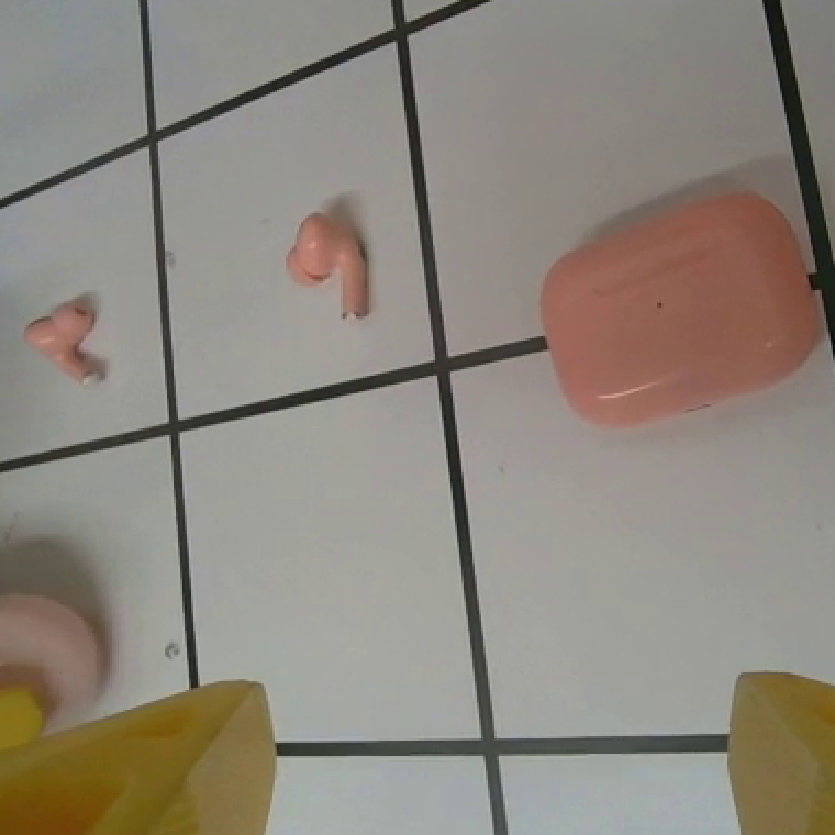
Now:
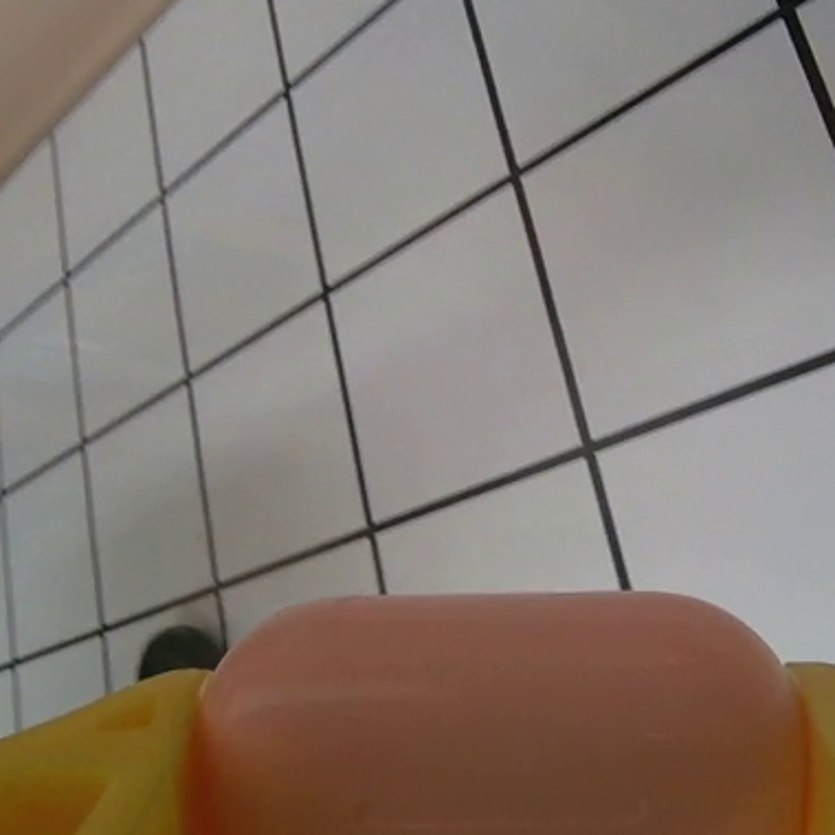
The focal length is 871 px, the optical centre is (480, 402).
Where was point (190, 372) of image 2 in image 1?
out of view
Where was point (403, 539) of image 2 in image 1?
[186, 144]
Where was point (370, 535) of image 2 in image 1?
[151, 142]
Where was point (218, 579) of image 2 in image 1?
out of view
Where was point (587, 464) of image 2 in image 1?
[397, 48]
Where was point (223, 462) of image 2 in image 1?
out of view
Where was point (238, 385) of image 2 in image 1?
out of view
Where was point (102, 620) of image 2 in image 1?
out of view
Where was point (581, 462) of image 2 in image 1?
[390, 46]
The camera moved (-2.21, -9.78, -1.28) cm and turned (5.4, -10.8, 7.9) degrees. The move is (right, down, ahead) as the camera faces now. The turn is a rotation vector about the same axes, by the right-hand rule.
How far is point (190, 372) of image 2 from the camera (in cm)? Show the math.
Match in image 1: out of view, so can't triangulate
Estimated depth: about 41.3 cm
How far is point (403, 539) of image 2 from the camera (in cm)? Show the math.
Match in image 1: (186, 144)
Lens distortion: small
Corrected for the turn = (186, 144) rotated by (-5.4, 10.8, -7.9) degrees = (339, 270)
Shift in y = 270 - 539 = -269 px
Pixels from centre = 270 - 402 = -132 px
Depth = (focal length * move down - pixels from centre * move ahead) / shift = (871 * (-9.78) - (-132) * (-1.28)) / (-269) = (-8518.38 - 168.96) / (-269) = -8687.34 / (-269) = 32.3 cm
